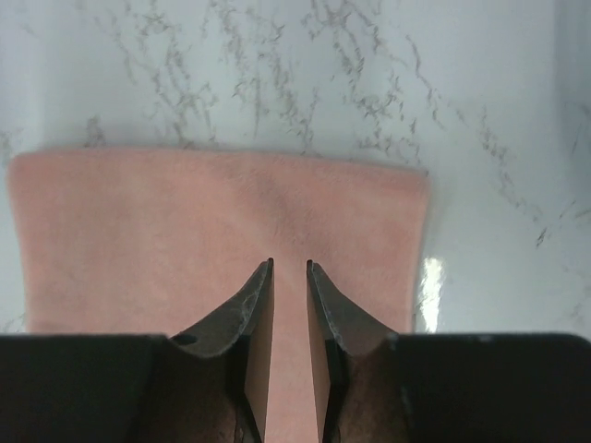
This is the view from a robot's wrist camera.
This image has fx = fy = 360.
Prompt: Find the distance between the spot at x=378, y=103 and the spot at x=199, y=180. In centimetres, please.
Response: 14.7 cm

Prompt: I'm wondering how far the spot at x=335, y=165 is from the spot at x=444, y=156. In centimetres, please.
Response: 7.6 cm

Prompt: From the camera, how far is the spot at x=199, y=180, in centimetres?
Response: 28.4 cm

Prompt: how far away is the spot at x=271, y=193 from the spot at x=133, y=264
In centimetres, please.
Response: 14.2 cm

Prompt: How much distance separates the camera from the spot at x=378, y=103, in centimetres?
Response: 25.7 cm

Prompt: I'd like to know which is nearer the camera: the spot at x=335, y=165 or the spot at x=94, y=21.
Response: The spot at x=335, y=165

